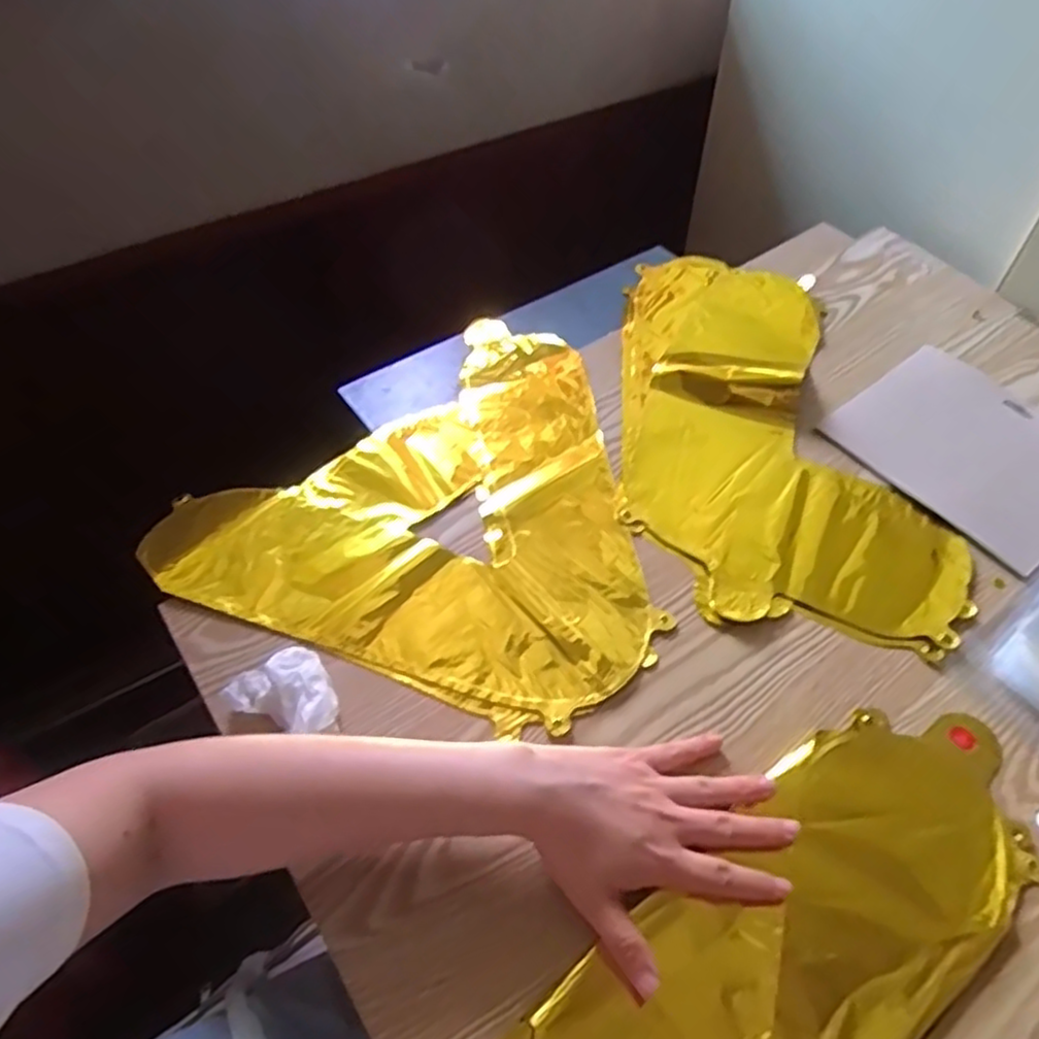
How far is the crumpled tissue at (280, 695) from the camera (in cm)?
46.5
